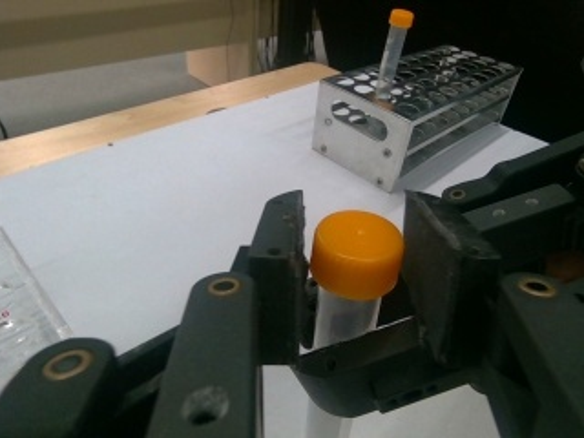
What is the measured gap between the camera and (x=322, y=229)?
92 mm

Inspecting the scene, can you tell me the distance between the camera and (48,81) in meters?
2.09

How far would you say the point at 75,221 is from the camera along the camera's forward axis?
303 mm

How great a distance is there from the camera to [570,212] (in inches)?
4.52

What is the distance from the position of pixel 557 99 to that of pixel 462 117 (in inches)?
29.68

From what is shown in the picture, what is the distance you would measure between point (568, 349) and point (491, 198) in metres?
0.09

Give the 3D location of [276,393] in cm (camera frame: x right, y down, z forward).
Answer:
(-0.8, 9.3, 21.2)

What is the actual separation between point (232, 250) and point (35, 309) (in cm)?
14.3

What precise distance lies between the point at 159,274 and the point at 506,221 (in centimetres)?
22.0

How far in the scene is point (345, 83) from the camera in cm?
36.9

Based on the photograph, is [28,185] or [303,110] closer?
[28,185]

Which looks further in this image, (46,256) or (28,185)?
(28,185)

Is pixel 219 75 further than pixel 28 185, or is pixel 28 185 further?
pixel 219 75

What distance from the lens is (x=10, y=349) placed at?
0.15 m

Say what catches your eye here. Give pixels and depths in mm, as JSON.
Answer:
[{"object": "orange cap", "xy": [356, 250], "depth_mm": 87}]

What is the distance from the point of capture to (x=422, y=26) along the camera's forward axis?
1139mm

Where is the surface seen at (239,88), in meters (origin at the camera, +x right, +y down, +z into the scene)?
(-0.073, -0.185, 0.565)

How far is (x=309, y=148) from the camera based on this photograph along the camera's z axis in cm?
41.2
